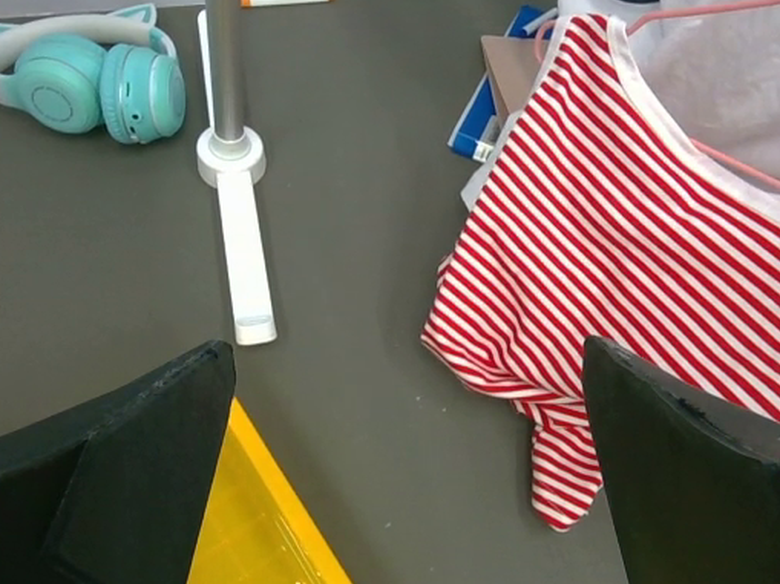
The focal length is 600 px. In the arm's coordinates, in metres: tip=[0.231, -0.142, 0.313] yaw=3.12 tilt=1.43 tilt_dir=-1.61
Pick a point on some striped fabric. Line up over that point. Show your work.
Striped fabric: at (606, 229)
Where the gripper would land: (351, 538)
Offset right in the picture ≈ 0.142 m
Offset up in the picture ≈ 0.158 m
Picture right, in the arm's axes = (cos(yaw), sin(yaw)) = (cos(3.12), sin(3.12)) = (-1.000, 0.022)
Picture up, in the arm's axes = (-sin(yaw), cos(yaw)) = (-0.022, -1.000)
Move = offset right × picture right + offset up × picture up = 0.142 × (-1.000, 0.022) + 0.158 × (-0.022, -1.000) = (-0.145, -0.155) m
New position = tip + move = (0.231, -0.142) + (-0.145, -0.155) = (0.086, -0.297) m
Length of the move = √((-0.145)² + (-0.155)²) = 0.212 m
Lined up to begin with (within 0.02 m)? 0.212 ≥ 0.02, so no
